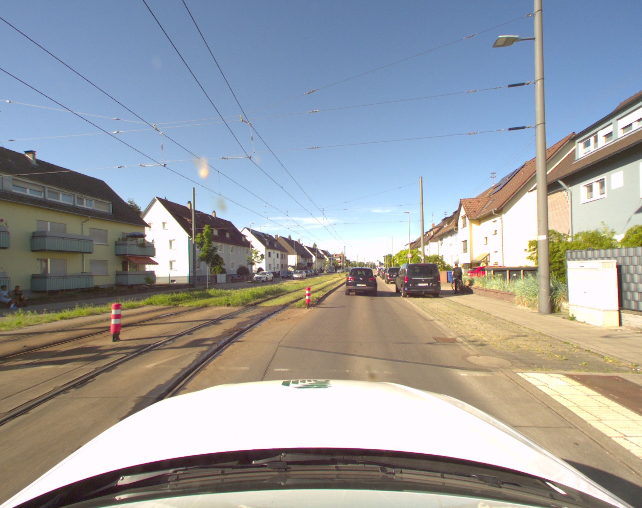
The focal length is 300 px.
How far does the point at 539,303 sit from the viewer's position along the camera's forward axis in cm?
956

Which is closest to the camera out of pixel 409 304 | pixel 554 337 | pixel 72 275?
pixel 554 337

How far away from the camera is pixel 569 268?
850 cm

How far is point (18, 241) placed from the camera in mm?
18864

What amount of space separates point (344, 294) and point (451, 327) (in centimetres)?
934

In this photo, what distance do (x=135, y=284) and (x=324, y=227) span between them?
19.1 meters

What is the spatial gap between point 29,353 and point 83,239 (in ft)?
72.3

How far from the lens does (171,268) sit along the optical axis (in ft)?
128

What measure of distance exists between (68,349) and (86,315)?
540 cm

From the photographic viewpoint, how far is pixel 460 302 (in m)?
13.2

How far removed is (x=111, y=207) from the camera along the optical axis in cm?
2830

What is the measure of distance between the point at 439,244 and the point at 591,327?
4404 centimetres

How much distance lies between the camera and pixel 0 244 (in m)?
16.8

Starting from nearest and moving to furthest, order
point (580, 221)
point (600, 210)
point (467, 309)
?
1. point (467, 309)
2. point (600, 210)
3. point (580, 221)

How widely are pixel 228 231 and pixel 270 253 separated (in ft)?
67.0

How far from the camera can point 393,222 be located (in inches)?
1139

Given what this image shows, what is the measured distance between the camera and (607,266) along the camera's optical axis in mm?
7531

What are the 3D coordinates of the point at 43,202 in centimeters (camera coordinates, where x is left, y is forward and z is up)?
(2046, 2060, 369)

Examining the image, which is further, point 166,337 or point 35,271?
point 35,271

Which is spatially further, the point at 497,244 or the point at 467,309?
the point at 497,244

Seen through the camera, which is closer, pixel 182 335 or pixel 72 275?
pixel 182 335

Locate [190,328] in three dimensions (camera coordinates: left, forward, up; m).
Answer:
(3.50, 7.62, -1.96)

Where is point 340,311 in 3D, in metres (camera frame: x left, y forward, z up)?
(-0.66, 10.71, -2.08)
